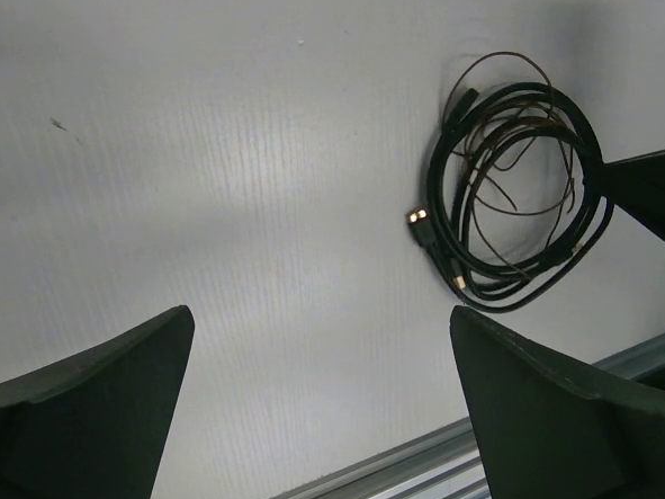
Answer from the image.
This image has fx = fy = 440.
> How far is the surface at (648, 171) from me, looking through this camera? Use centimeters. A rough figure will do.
around 31 centimeters
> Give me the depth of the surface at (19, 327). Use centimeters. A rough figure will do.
around 22 centimeters
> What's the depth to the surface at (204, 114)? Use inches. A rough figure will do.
around 9 inches
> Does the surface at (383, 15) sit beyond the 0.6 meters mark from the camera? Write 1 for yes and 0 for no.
0
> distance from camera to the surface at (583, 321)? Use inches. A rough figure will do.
around 17 inches
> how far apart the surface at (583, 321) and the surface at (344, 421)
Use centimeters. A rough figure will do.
around 27 centimeters
